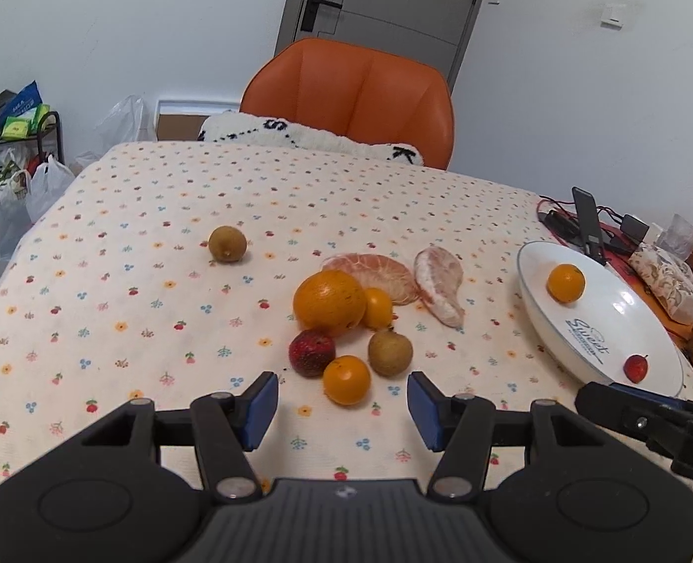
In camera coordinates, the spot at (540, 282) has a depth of 32 cm.
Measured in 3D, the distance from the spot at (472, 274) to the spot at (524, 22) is 147 cm.
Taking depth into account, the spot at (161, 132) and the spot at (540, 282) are 158 cm apart.
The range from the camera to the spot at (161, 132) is 137 cm.
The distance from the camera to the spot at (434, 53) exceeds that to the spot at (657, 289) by 109 cm.
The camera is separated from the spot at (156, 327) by 20 cm.
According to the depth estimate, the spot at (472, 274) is 33 cm from the camera.
